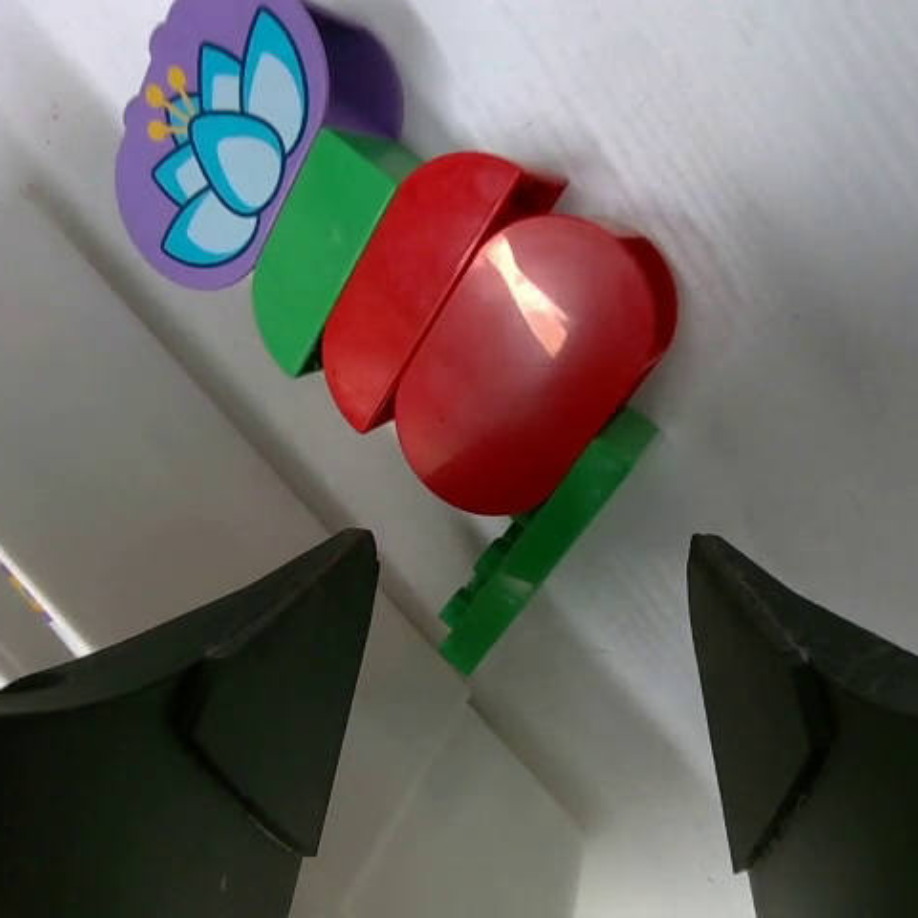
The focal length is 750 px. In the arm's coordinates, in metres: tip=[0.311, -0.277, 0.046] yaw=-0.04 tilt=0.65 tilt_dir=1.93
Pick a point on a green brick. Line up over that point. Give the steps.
Green brick: at (322, 249)
Where the gripper would land: (534, 543)
Gap right in the picture ≈ -0.043 m
Gap up in the picture ≈ 0.058 m
Picture right, in the arm's axes = (cos(yaw), sin(yaw)) = (cos(-0.04), sin(-0.04)) = (0.999, -0.040)
Picture up, in the arm's axes = (-sin(yaw), cos(yaw)) = (0.040, 0.999)
Move = gap right × picture right + gap up × picture up = -0.043 × (0.999, -0.040) + 0.058 × (0.040, 0.999) = (-0.041, 0.060) m
New position = tip + move = (0.311, -0.277) + (-0.041, 0.060) = (0.270, -0.217) m
Distance to move = √((-0.041)² + 0.060²) = 0.073 m
Lined up before the move (within 0.02 m)? 0.073 ≥ 0.02, so no
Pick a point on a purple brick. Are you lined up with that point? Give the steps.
Purple brick: at (226, 125)
Where the gripper would land: (534, 543)
Gap right in the picture ≈ -0.062 m
Gap up in the picture ≈ 0.082 m
Picture right, in the arm's axes = (cos(yaw), sin(yaw)) = (cos(-0.04), sin(-0.04)) = (0.999, -0.040)
Picture up, in the arm's axes = (-sin(yaw), cos(yaw)) = (0.040, 0.999)
Move = gap right × picture right + gap up × picture up = -0.062 × (0.999, -0.040) + 0.082 × (0.040, 0.999) = (-0.059, 0.084) m
New position = tip + move = (0.311, -0.277) + (-0.059, 0.084) = (0.252, -0.193) m
Distance to move = √((-0.059)² + 0.084²) = 0.103 m
Lined up (within 0.02 m)? 0.103 ≥ 0.02, so no
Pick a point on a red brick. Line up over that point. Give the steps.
Red brick: at (523, 373)
Where the gripper would land: (534, 543)
Gap right in the picture ≈ -0.001 m
Gap up in the picture ≈ 0.035 m
Picture right, in the arm's axes = (cos(yaw), sin(yaw)) = (cos(-0.04), sin(-0.04)) = (0.999, -0.040)
Picture up, in the arm's axes = (-sin(yaw), cos(yaw)) = (0.040, 0.999)
Move = gap right × picture right + gap up × picture up = -0.001 × (0.999, -0.040) + 0.035 × (0.040, 0.999) = (0.000, 0.035) m
New position = tip + move = (0.311, -0.277) + (0.000, 0.035) = (0.311, -0.242) m
Distance to move = √(0.000² + 0.035²) = 0.035 m
Lined up before the move (within 0.02 m)? 0.035 ≥ 0.02, so no
